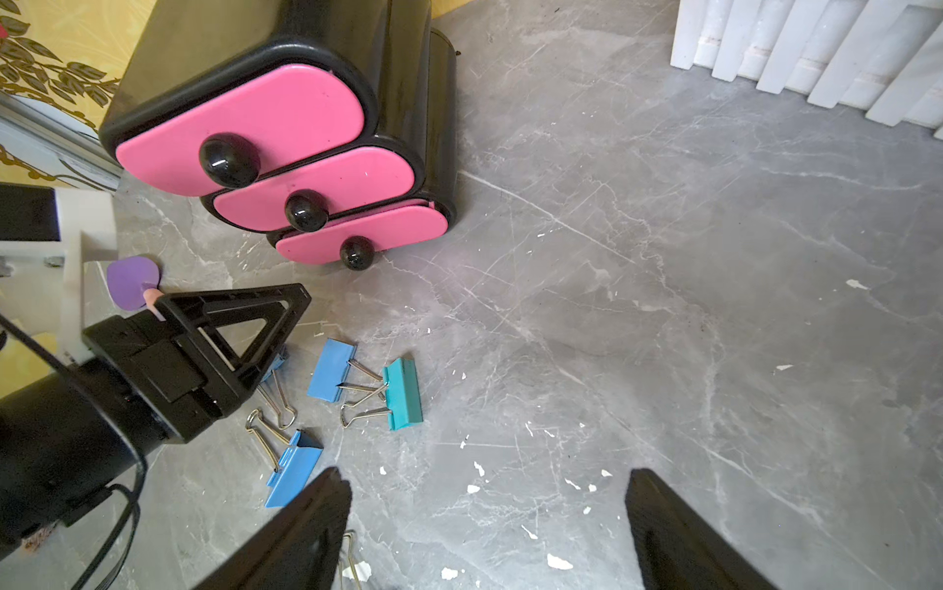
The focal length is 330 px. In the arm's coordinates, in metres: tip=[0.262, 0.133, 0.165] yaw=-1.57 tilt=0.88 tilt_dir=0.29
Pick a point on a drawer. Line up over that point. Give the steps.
Drawer: pixel (292, 111)
Spot straight below the gripper: (557, 455)
Offset right in the image ≈ -0.125 m
Offset up in the image ≈ 0.182 m
Image right, in the arm's axes = (cos(yaw), sin(yaw)) = (cos(-1.57), sin(-1.57)) = (0.001, -1.000)
Image up, in the arm's axes = (-sin(yaw), cos(yaw)) = (1.000, 0.001)
Move = offset right × image right + offset up × image up = -0.125 × (0.001, -1.000) + 0.182 × (1.000, 0.001) = (0.182, 0.125) m
New position = tip + move = (0.262, 0.133) + (0.182, 0.125) = (0.444, 0.258) m
Distance to move = √(0.182² + 0.125²) = 0.221 m
Lined up before the move (within 0.02 m)? 0.221 ≥ 0.02, so no
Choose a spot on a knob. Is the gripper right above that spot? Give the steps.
Knob: pixel (231, 164)
Spot straight below the gripper: (557, 455)
Offset right in the image ≈ -0.167 m
Offset up in the image ≈ 0.155 m
Image right, in the arm's axes = (cos(yaw), sin(yaw)) = (cos(-1.57), sin(-1.57)) = (0.001, -1.000)
Image up, in the arm's axes = (-sin(yaw), cos(yaw)) = (1.000, 0.001)
Move = offset right × image right + offset up × image up = -0.167 × (0.001, -1.000) + 0.155 × (1.000, 0.001) = (0.155, 0.167) m
New position = tip + move = (0.262, 0.133) + (0.155, 0.167) = (0.417, 0.300) m
Distance to move = √(0.155² + 0.167²) = 0.228 m
Lined up (within 0.02 m)? 0.228 ≥ 0.02, so no
